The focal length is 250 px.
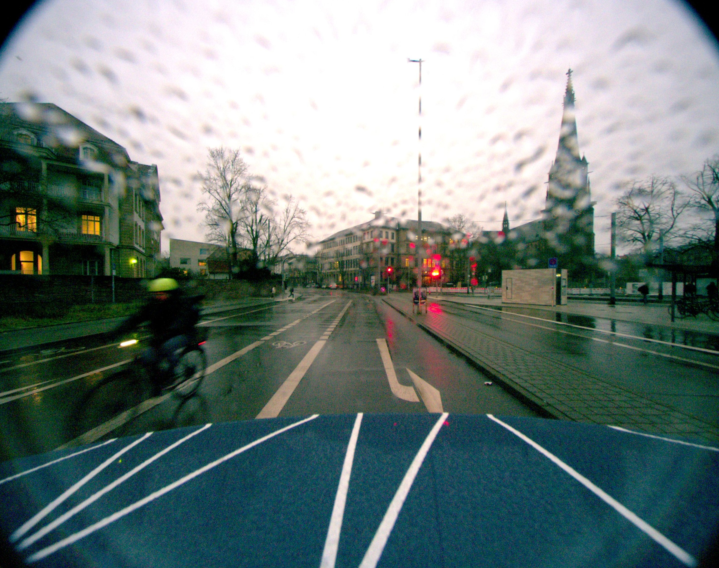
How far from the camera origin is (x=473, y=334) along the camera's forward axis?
760 cm

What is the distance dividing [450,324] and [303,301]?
62.8ft

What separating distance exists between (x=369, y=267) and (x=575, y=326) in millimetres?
61807

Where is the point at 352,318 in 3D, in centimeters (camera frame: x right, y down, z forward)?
(-41, 162, 1302)

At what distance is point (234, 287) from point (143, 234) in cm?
2267

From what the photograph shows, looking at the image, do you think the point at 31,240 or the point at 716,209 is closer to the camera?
the point at 31,240

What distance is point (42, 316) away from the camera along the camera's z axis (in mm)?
10893

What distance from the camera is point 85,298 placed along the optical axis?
20.4 m

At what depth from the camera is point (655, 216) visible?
40.7 m

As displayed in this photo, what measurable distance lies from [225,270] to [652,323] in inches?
2732

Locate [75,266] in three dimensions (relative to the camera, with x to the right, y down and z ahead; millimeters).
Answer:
(-32436, -2287, 28711)

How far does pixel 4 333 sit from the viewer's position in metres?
8.53

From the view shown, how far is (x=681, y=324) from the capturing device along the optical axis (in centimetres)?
1086

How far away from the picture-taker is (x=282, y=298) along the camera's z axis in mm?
33515

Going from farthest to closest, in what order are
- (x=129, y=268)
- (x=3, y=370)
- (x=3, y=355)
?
(x=129, y=268) → (x=3, y=355) → (x=3, y=370)

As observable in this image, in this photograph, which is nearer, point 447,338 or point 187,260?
point 447,338

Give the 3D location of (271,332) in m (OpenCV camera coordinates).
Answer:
(-3.29, 1.70, 9.30)

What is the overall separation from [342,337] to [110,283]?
24481 millimetres

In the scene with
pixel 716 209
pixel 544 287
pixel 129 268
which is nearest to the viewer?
pixel 544 287

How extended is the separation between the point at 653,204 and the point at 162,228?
102m

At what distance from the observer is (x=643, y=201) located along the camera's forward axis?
4561cm

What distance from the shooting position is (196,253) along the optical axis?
7859 cm

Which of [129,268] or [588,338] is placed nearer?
[588,338]
